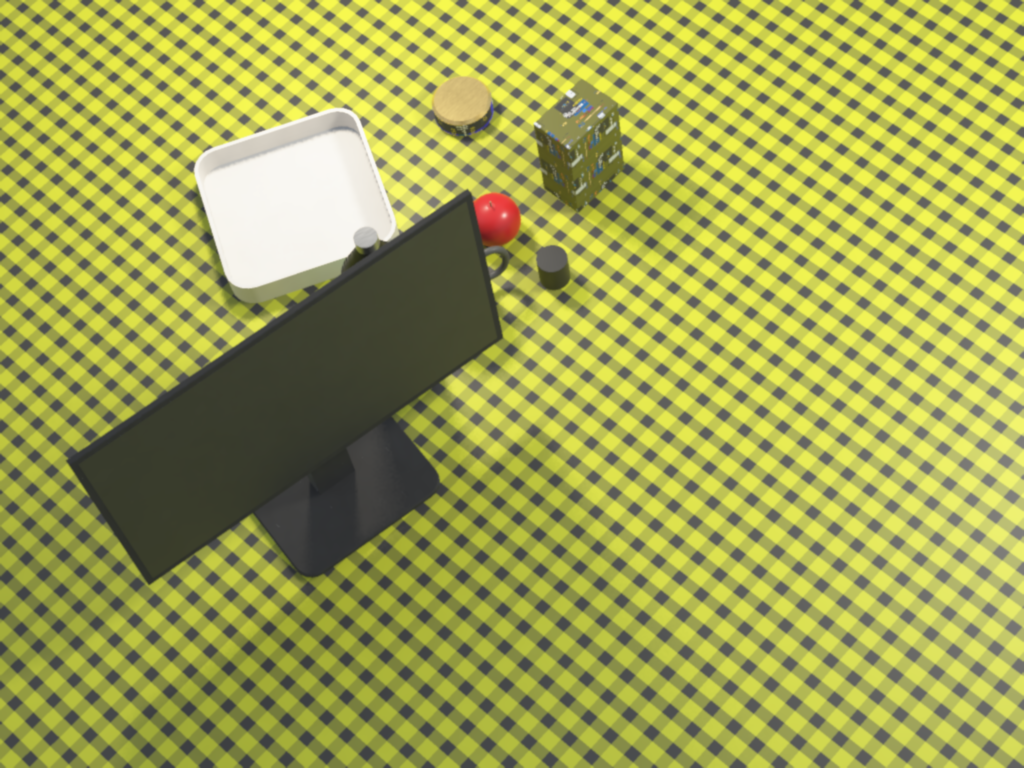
Prompt: Not the pixel distance, the real one: how far is the monitor at (x=304, y=412) from the can at (x=462, y=106)? Report lengths in cm. Tell me briefly.
Response: Looks like 63 cm.

Prompt: What distance is the can at (x=462, y=106) from the camera at? Report lengths in cm. Tell me briefly.
Response: Around 290 cm.

Prompt: Please identify which of the tray at (x=292, y=203) and the monitor at (x=304, y=412) is nearest the camera. Tell me briefly.
Response: The monitor is nearer the lens.

Prompt: Report the depth value at the box at (x=579, y=145). Report lengths in cm. Tell me briefly.
Response: About 272 cm from the camera.

Prompt: How far is point (x=178, y=375) away from point (x=256, y=289)? Report lengths in cm. Tell me briefly.
Response: Looks like 16 cm.

